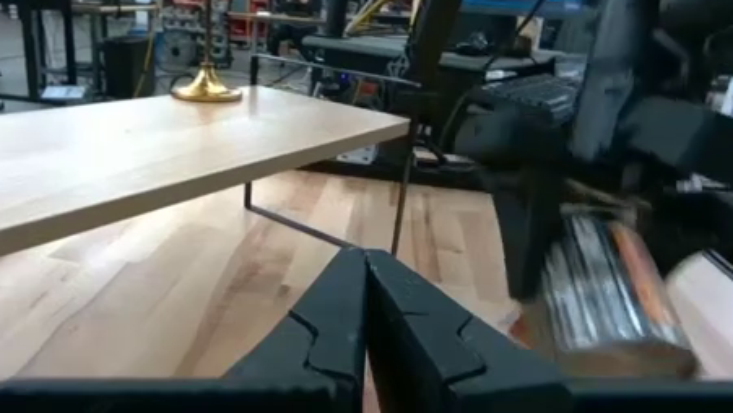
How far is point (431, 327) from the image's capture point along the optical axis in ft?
0.238

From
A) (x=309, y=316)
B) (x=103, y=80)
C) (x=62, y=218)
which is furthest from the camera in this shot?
(x=103, y=80)

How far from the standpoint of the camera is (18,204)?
211mm

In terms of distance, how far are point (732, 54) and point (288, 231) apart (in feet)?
1.141

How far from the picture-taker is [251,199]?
1.773 ft

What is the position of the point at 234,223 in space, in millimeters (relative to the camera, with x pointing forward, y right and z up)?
(489, -125, -16)

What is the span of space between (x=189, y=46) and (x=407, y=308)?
2.877m

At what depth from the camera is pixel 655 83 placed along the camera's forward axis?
0.308 metres

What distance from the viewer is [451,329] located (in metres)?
0.072

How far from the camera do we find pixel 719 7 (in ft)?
0.900

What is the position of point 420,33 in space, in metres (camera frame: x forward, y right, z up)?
(0.651, 0.065, 0.215)

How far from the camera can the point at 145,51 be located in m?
2.512

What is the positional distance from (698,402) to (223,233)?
1.508 ft

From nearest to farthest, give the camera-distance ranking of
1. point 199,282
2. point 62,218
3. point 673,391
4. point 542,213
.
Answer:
point 673,391 → point 62,218 → point 542,213 → point 199,282

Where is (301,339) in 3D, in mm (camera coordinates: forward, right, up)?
(68, -8, -17)

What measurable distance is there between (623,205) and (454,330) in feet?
0.937

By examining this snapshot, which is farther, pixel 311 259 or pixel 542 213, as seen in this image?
pixel 311 259

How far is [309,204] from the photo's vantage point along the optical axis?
556 millimetres

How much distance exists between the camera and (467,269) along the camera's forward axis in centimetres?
47.1

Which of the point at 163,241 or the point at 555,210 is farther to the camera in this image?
the point at 163,241

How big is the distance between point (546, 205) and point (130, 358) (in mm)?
267

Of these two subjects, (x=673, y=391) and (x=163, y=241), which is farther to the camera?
(x=163, y=241)

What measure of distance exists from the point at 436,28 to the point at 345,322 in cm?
62.3
